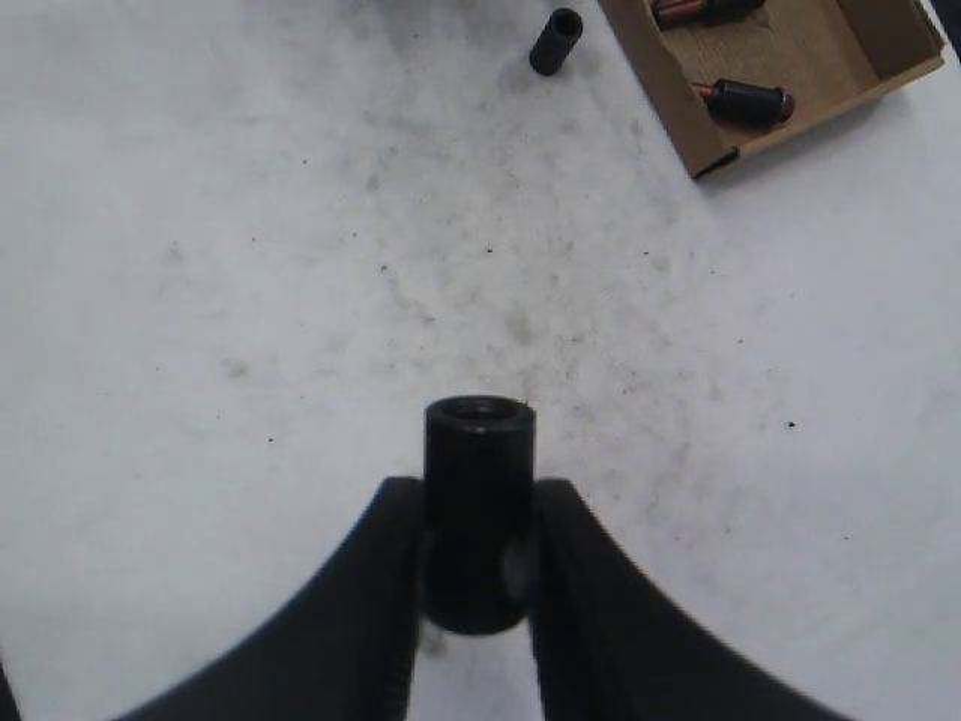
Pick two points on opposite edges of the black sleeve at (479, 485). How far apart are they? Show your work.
True size ≈ 3.6 cm
Edges: (479, 395), (479, 634)
Apparent size = 634 - 395 = 239 px
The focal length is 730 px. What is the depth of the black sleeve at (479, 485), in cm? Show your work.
Distance from the camera = focal length * true size / apparent size = 730 * 3.6 / 239 = 11.0 cm
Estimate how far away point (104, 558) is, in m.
0.305
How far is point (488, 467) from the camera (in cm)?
10.9
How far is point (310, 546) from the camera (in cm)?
32.4
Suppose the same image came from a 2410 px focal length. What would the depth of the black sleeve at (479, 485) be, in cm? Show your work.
Distance from the camera = focal length * true size / apparent size = 2410 * 3.6 / 239 = 36.3 cm
